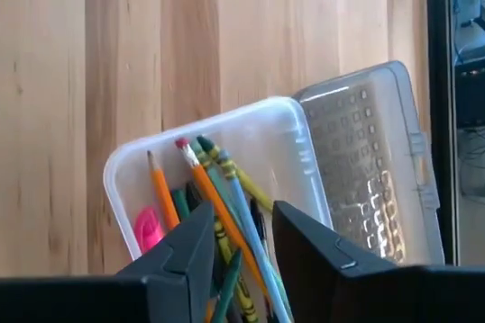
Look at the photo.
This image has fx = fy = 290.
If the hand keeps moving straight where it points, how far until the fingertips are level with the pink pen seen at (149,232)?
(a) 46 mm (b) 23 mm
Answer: (a) 46 mm
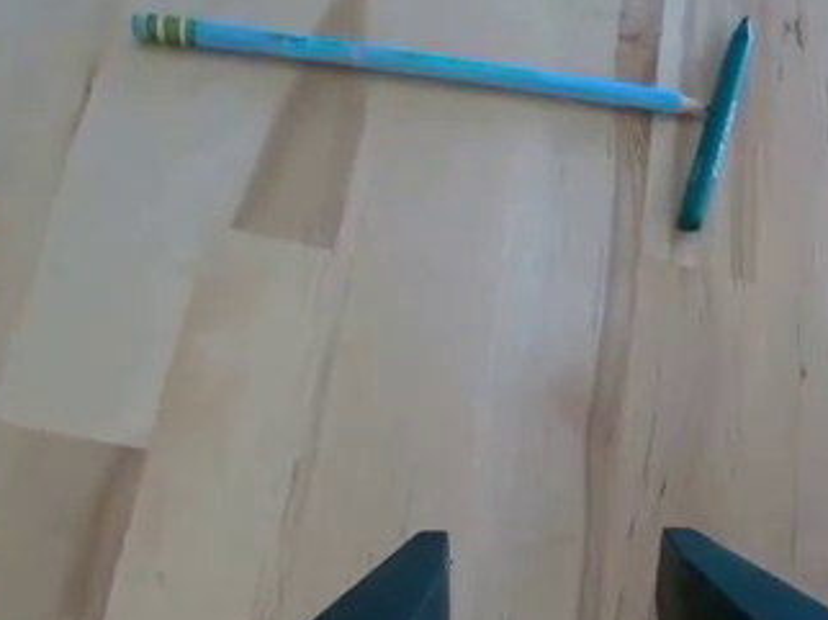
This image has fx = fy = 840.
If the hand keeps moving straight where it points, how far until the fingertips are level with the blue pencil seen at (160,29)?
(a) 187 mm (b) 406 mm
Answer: (a) 187 mm
